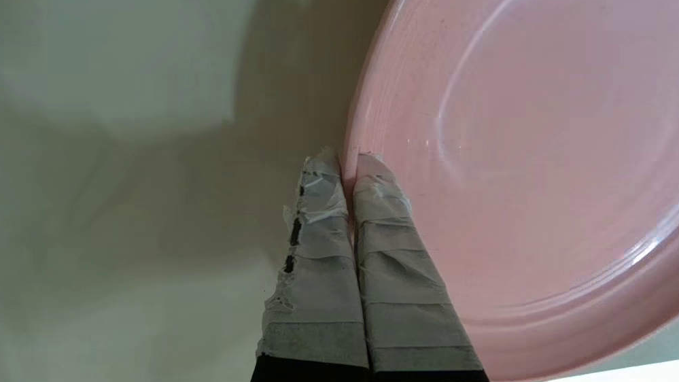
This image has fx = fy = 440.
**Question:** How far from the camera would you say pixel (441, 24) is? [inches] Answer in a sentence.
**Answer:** From the lens, pixel (441, 24) is about 5.3 inches away.

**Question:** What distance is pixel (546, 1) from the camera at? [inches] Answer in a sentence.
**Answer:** In camera coordinates, pixel (546, 1) has a depth of 5.7 inches.

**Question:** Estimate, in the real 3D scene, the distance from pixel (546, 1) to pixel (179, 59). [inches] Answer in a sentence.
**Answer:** distance from pixel (546, 1) to pixel (179, 59) is roughly 4.6 inches

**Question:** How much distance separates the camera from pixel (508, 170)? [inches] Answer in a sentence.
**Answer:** The photo places pixel (508, 170) at a depth of 6.7 inches.

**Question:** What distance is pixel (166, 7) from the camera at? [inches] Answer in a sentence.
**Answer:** The distance between the lens and pixel (166, 7) is 4.7 inches.

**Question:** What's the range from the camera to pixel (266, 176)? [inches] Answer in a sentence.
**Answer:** Relative to the camera, pixel (266, 176) sits at a depth of 5.8 inches.

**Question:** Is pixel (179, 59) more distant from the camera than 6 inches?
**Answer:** No

